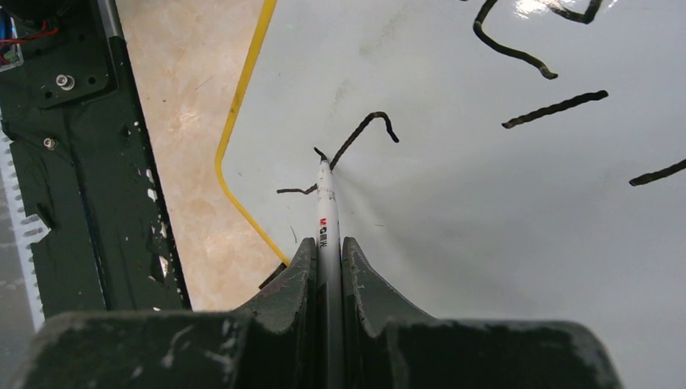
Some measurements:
Comparing the surface at <279, 141> with the surface at <160, 45>, the nearer to the camera is the surface at <279, 141>.
The surface at <273, 109> appears at a camera distance of 19 centimetres.
In camera coordinates, the surface at <291, 109> has a depth of 18 centimetres.
